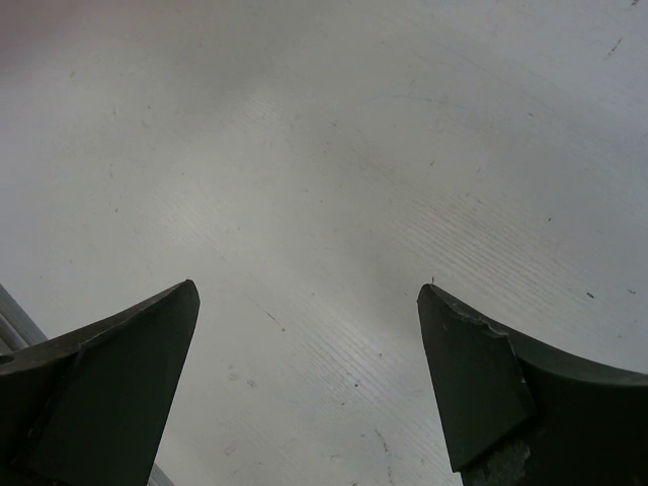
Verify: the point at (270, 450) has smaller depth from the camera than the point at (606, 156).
no
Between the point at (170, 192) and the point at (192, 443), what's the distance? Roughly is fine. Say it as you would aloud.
twenty centimetres
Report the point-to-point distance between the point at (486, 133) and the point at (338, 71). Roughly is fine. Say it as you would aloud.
twelve centimetres
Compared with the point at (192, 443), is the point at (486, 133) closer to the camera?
yes
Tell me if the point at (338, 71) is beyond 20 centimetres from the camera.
yes
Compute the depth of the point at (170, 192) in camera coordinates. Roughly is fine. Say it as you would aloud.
thirty-three centimetres
